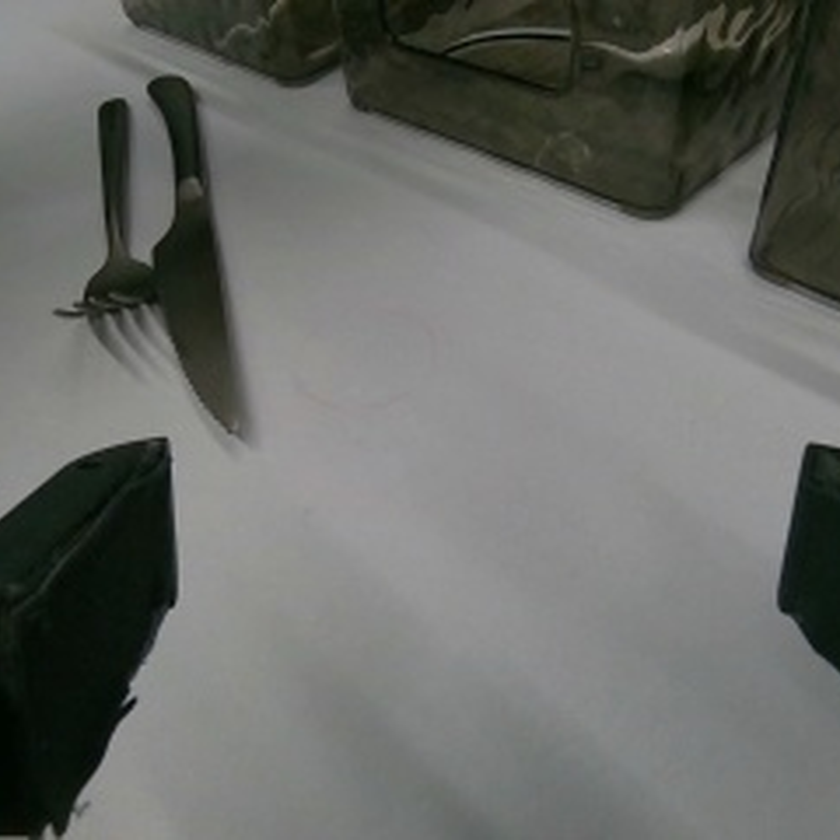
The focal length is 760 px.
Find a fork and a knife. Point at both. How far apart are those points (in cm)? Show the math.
Fork: pixel (120, 274), depth ~ 24.2 cm
Knife: pixel (183, 257), depth ~ 24.3 cm
Offset across the image ~ 2.1 cm
Depth offset = 24.3 - 24.2 = 0.1 cm
Straight-line distance = sqrt(offset across the image**2 + depth offset**2) = sqrt(2.1**2 + 0.1**2) = 2.1 cm
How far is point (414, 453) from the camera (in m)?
0.181
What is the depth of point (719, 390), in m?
0.183
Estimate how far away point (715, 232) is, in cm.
22.3
